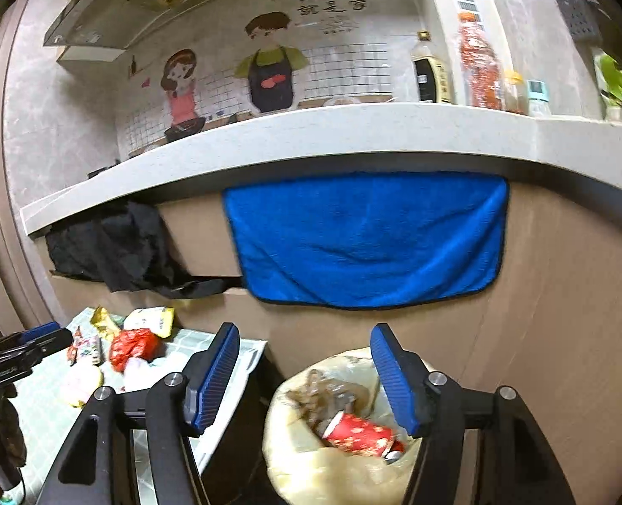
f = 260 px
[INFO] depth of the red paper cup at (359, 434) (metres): 0.281
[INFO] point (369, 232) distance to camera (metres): 0.296
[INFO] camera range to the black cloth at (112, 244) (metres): 0.410
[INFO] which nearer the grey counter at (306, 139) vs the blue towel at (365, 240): grey counter
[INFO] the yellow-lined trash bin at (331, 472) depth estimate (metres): 0.192
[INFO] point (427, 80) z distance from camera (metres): 0.467
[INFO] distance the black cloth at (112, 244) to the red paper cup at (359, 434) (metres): 0.547
